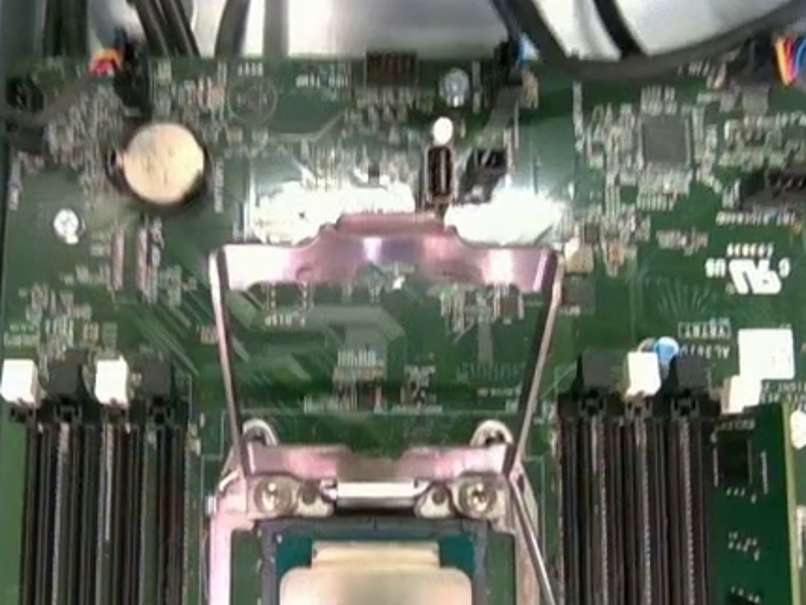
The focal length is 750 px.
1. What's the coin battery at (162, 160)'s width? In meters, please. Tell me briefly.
The coin battery at (162, 160) is roughly 0.020 meters across.
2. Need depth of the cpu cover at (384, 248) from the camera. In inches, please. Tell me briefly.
The cpu cover at (384, 248) sits 4.9 inches from the camera.
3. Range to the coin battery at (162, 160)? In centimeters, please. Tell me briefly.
Measured from the camera, the coin battery at (162, 160) is 17.8 centimeters away.
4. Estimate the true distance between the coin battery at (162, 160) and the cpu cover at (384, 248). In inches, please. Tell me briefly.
distance from the coin battery at (162, 160) to the cpu cover at (384, 248) is roughly 3.1 inches
